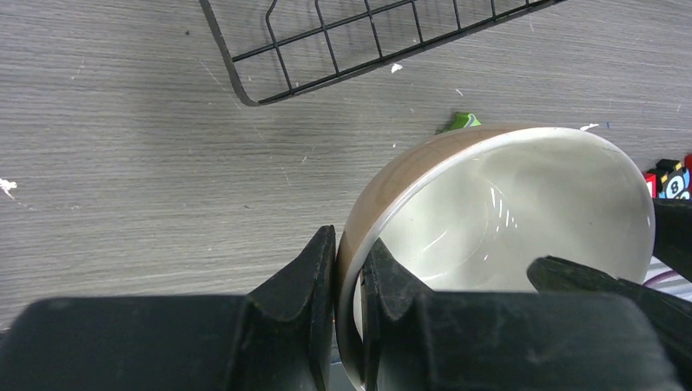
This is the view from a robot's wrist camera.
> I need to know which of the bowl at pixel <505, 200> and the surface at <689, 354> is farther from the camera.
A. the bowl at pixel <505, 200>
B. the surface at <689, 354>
A.
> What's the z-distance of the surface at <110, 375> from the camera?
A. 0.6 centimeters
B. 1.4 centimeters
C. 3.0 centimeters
C.
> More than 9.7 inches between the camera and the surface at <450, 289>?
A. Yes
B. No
B.
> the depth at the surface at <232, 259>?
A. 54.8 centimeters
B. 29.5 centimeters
B.
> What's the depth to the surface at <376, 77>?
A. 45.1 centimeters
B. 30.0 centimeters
B.
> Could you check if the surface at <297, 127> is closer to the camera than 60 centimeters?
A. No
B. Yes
B.
